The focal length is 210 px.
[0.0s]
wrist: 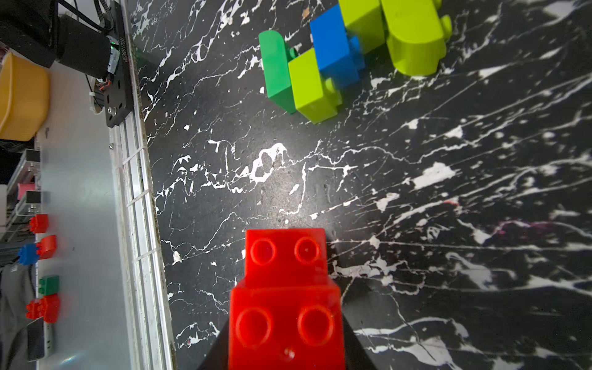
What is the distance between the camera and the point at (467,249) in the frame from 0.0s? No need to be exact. Roughly 111 mm from the viewpoint.
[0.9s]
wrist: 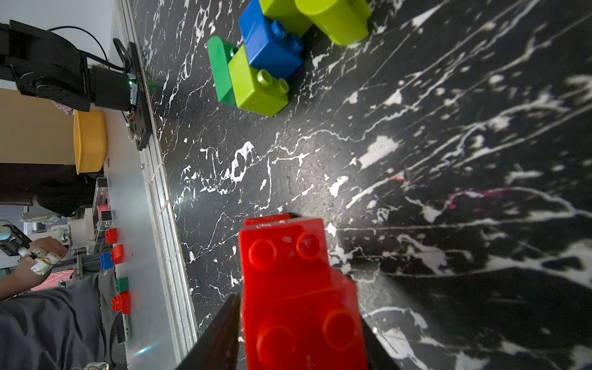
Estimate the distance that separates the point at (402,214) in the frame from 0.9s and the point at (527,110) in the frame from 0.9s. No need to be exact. About 55 mm, straight-line.
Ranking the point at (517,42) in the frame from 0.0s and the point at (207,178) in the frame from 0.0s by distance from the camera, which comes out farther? It's the point at (207,178) in the frame from 0.0s.
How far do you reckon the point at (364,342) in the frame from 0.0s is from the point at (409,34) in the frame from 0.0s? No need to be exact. Roughly 166 mm in a straight line.
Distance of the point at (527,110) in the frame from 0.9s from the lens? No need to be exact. Somewhere near 73 mm.
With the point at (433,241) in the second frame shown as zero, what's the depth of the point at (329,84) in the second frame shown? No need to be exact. The point at (329,84) in the second frame shown is 32 mm farther back.
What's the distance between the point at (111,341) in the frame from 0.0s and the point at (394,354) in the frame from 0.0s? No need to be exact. About 384 mm.
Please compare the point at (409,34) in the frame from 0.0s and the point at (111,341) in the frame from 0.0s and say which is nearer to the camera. Closer: the point at (409,34) in the frame from 0.0s
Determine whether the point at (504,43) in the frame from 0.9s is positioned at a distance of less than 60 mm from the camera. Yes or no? no
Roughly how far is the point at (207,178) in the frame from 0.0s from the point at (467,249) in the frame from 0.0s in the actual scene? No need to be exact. About 215 mm.
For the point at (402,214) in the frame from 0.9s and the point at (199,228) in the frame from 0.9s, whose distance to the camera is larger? The point at (199,228) in the frame from 0.9s, by depth.
